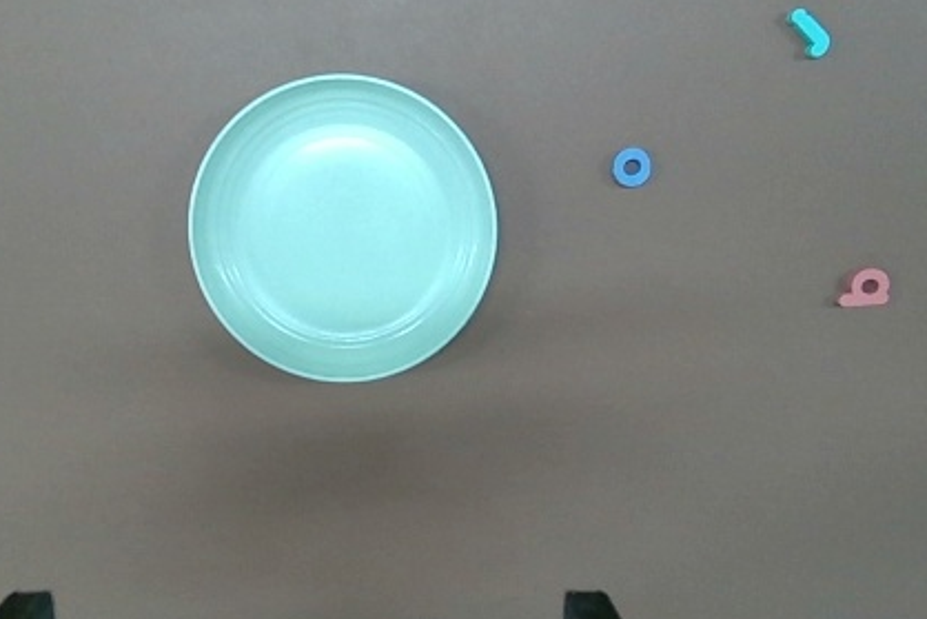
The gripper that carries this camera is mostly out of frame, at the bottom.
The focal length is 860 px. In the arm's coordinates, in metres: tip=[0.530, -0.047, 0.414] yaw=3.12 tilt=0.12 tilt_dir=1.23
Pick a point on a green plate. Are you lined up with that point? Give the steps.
Green plate: pixel (342, 225)
Going straight down, the gripper lands at: (375, 249)
Error right in the image ≈ -0.021 m
Error up in the image ≈ 0.016 m
Image right, in the arm's axes = (cos(yaw), sin(yaw)) = (cos(3.12), sin(3.12)) = (-1.000, 0.022)
Image up, in the arm's axes = (-sin(yaw), cos(yaw)) = (-0.022, -1.000)
Move = error right · image right + error up · image up = -0.021 · (-1.000, 0.022) + 0.016 · (-0.022, -1.000) = (0.021, -0.016) m
Target = tip + move = (0.530, -0.047) + (0.021, -0.016) = (0.551, -0.063) m
Length of the move = √(0.021² + (-0.016)²) = 0.026 m
Lined up (within 0.02 m)? 0.026 ≥ 0.02, so no
